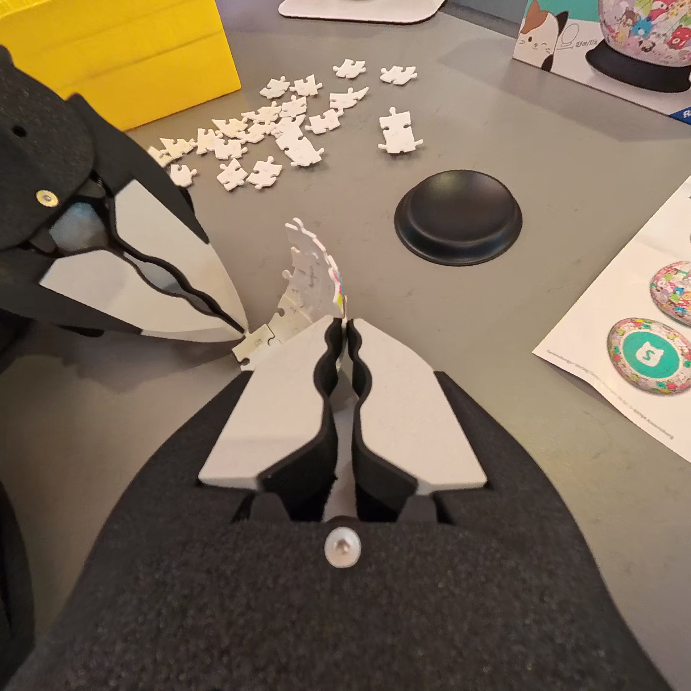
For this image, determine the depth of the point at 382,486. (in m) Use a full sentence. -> The camera depth at the point at 382,486 is 0.070 metres.
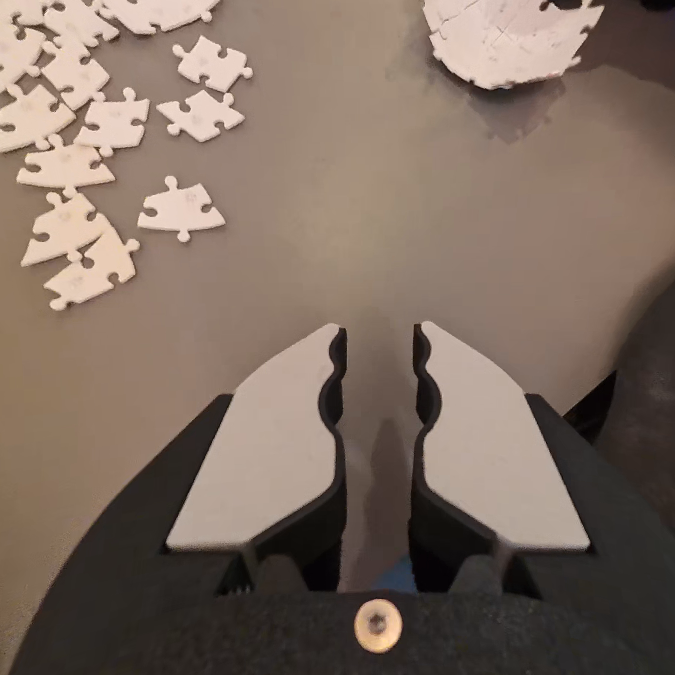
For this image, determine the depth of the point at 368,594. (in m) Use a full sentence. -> The camera depth at the point at 368,594 is 0.050 metres.
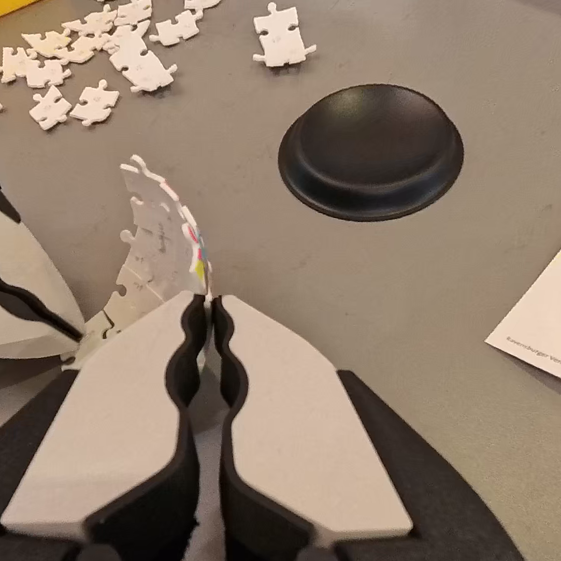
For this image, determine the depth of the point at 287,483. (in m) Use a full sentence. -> The camera depth at the point at 287,483 is 0.067 metres.
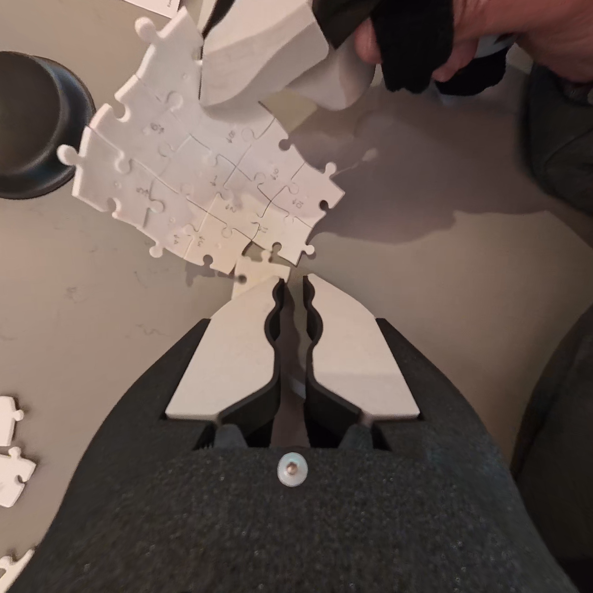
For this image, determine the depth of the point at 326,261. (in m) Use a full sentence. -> The camera depth at the point at 326,261 is 0.148 metres.
